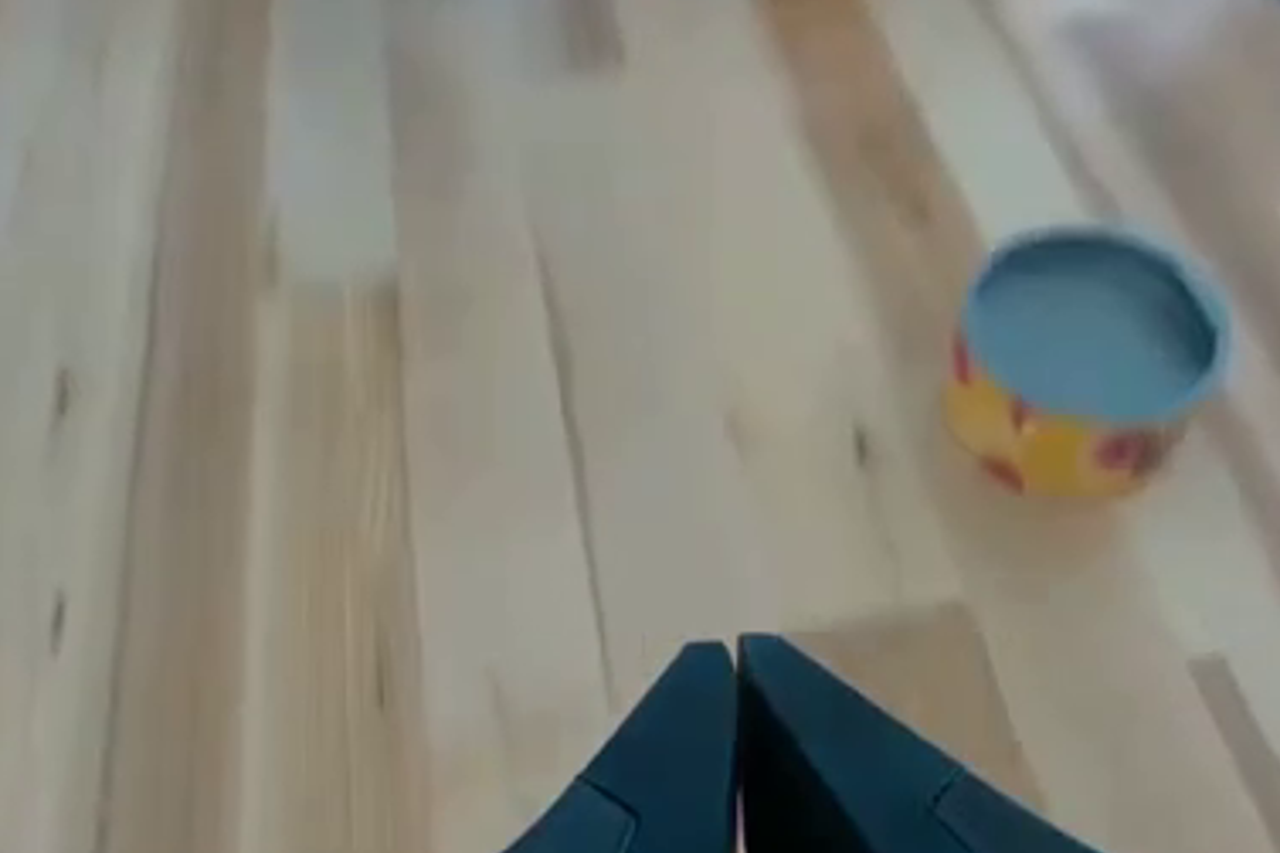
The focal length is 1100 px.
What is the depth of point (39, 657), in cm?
27.8
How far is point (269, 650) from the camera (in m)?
0.27
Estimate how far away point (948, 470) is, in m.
0.29
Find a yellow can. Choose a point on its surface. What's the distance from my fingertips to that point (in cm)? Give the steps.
Where the fingertips would meet: at (727, 686), depth ~ 11.0 cm
Yellow can: at (1094, 334), depth ~ 27.8 cm
Ahead = object depth - fingertip depth = 27.8 - 11.0 = 16.8 cm
Right of the fingertips ~ 10.9 cm
Down from the fingertips ~ -5.9 cm
Distance = sqrt(ahead**2 + right**2 + down**2) = sqrt(16.8**2 + 10.9**2 + (-5.9)**2) = 20.9 cm
